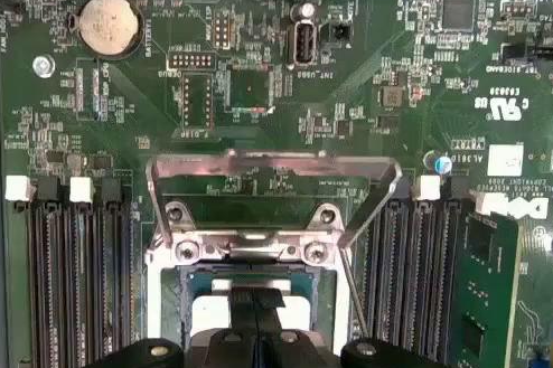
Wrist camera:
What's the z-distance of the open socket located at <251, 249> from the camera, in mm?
152mm
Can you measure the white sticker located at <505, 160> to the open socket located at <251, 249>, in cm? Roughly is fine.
10cm
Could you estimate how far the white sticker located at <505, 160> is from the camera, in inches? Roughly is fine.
7in
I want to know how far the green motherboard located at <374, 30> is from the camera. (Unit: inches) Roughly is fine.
6in
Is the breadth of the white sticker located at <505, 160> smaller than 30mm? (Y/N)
Y
